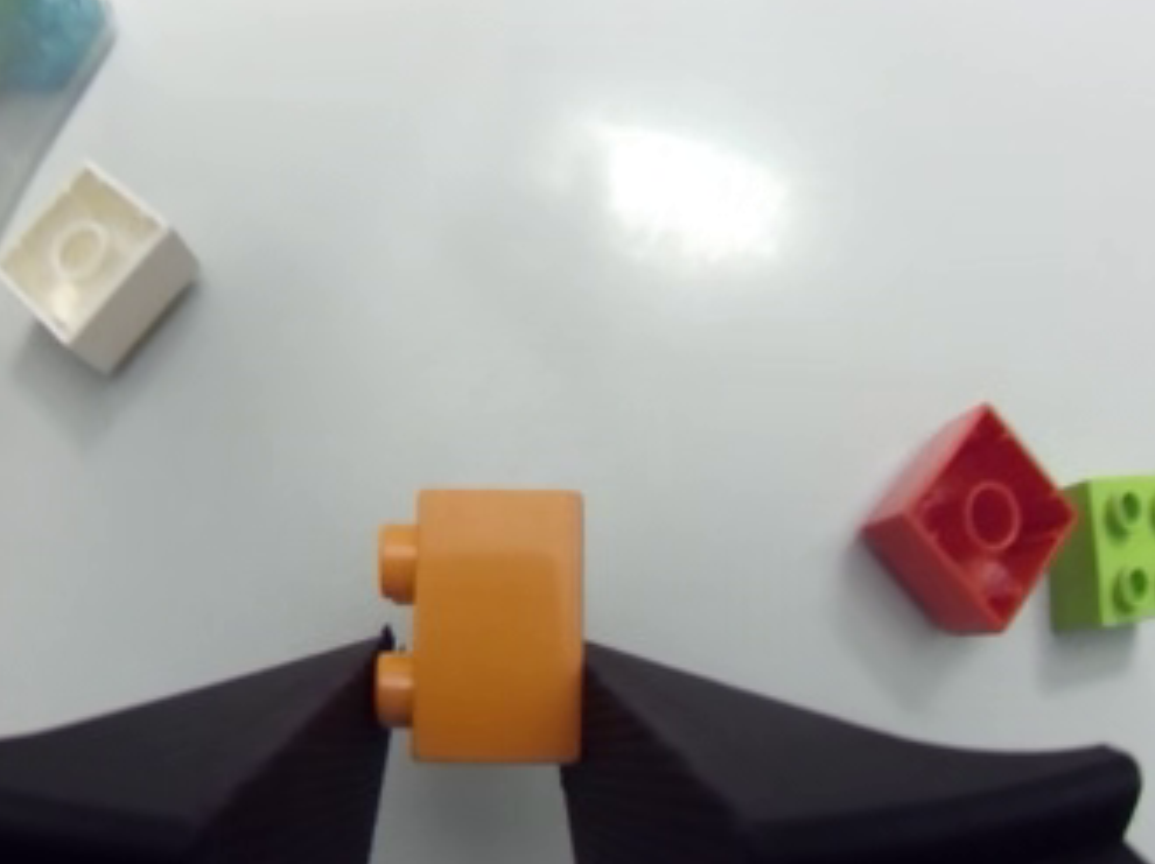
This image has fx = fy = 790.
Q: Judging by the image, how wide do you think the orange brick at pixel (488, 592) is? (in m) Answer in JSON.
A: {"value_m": 0.021}
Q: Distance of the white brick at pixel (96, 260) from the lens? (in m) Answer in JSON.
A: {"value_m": 0.146}
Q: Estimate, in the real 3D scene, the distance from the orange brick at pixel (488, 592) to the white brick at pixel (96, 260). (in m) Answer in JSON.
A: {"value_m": 0.109}
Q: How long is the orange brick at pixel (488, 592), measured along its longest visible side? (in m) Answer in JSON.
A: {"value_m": 0.033}
